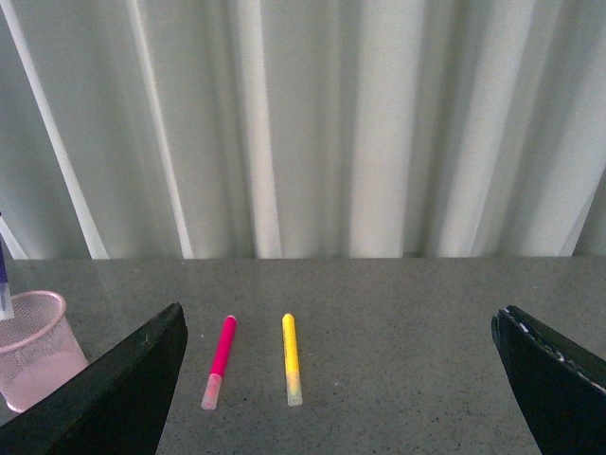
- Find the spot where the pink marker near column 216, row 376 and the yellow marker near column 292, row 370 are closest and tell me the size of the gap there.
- Approx. 0.061 metres.
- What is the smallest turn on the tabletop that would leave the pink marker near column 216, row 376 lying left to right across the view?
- Approx. 88°.
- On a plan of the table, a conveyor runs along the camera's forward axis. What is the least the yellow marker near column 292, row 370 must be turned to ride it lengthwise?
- Approx. 4°.
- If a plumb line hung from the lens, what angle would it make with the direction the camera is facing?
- Approx. 62°.
